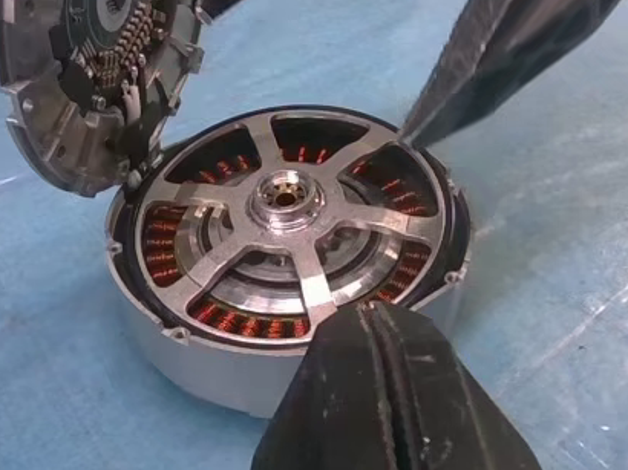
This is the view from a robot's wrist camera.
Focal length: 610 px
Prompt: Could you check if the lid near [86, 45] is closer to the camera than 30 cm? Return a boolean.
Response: true

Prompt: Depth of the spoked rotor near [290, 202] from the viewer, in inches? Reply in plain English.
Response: In this image, the depth of the spoked rotor near [290, 202] is roughly 6.4 in.

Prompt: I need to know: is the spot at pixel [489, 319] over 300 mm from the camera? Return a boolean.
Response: false

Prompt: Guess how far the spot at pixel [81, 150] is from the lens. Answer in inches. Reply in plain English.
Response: The distance from the camera to the spot at pixel [81, 150] is 5.4 in.

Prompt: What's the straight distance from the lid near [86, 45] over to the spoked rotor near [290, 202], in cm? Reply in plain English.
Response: The actual distance between the lid near [86, 45] and the spoked rotor near [290, 202] is close to 6.2 cm.

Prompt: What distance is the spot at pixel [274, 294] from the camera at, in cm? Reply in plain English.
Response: The camera sees the spot at pixel [274, 294] at a depth of 14.3 cm.

